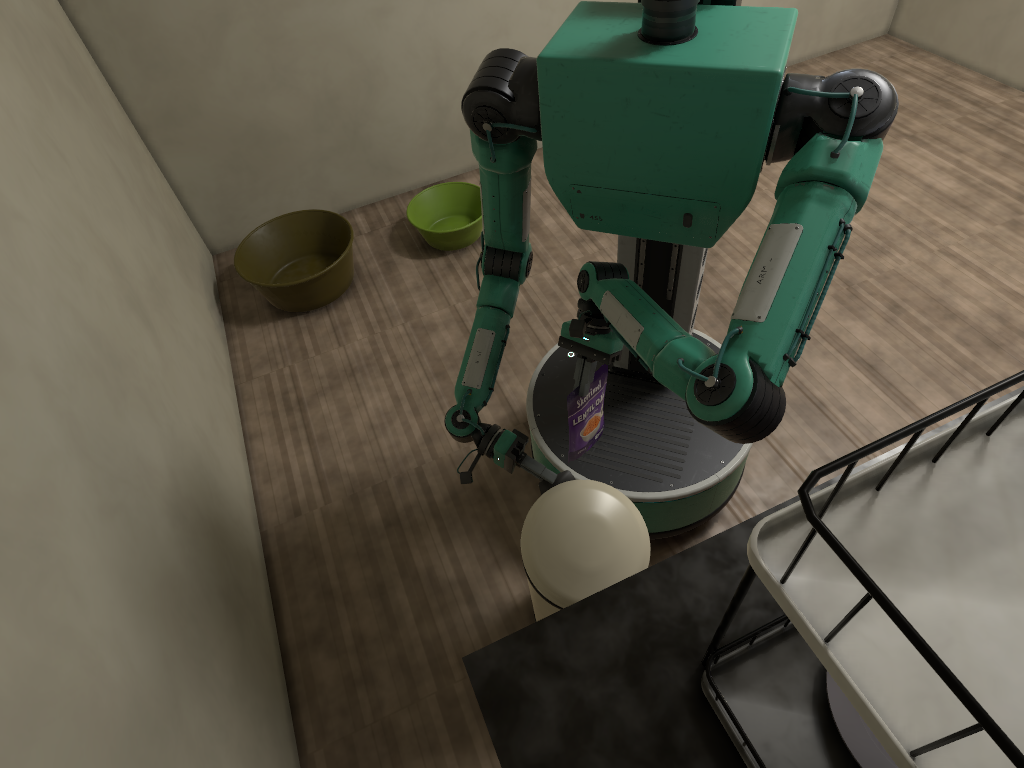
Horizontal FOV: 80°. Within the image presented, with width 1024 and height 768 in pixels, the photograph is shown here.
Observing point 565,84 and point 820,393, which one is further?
point 820,393

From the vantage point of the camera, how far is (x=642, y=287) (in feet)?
4.43

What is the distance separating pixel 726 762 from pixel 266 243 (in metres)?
2.33

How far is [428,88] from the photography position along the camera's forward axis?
8.037 feet

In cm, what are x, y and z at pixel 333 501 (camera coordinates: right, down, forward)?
(-51.3, 33.7, 175.3)

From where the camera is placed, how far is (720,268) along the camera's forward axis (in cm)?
220.4

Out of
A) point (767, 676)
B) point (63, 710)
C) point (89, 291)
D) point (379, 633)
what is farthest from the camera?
point (379, 633)

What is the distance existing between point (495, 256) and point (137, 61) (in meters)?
1.61

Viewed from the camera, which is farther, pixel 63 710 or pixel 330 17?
pixel 330 17

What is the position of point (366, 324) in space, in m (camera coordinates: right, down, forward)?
(-0.526, -0.215, 2.207)

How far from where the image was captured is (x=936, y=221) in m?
2.25

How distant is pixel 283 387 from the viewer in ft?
6.74

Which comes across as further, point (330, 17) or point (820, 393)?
point (330, 17)

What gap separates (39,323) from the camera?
1.00 meters

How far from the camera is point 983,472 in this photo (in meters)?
0.43

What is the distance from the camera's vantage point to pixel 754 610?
66.0 cm

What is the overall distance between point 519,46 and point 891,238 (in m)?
1.61

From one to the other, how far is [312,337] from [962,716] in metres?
2.12

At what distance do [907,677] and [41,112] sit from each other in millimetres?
1804

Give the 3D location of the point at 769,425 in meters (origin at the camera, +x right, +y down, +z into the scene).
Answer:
(0.324, 0.052, 0.767)

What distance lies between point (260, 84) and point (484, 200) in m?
1.54

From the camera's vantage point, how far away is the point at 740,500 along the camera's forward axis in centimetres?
162.7

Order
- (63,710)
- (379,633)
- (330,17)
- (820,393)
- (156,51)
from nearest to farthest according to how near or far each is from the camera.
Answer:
(63,710) → (379,633) → (820,393) → (156,51) → (330,17)
